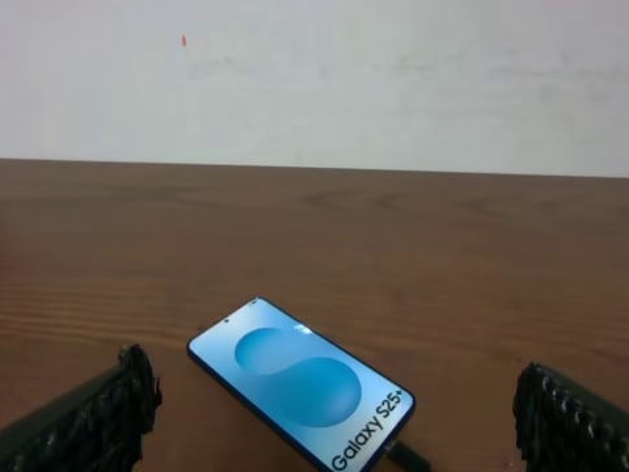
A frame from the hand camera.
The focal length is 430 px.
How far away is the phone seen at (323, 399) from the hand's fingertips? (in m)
Roughly 0.19 m.
